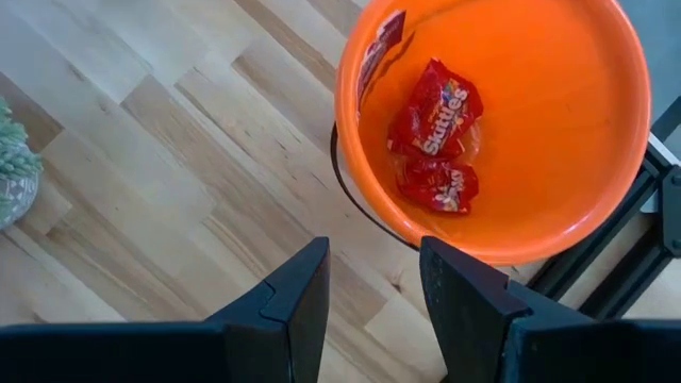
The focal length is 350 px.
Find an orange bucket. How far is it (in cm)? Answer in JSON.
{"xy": [500, 127], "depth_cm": 28.3}
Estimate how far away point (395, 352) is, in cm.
31.3
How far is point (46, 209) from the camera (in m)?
0.288
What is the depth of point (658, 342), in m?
0.035
